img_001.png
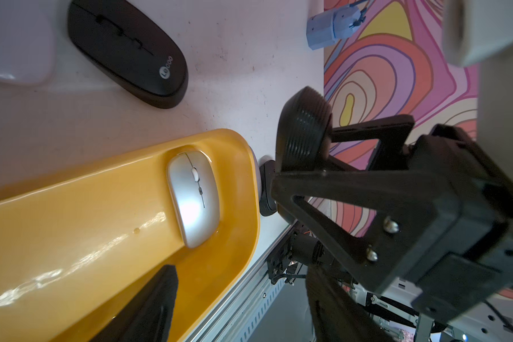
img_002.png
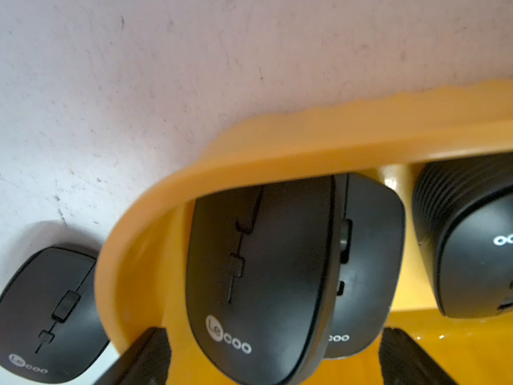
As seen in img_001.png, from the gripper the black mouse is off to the left.
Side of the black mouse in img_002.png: left.
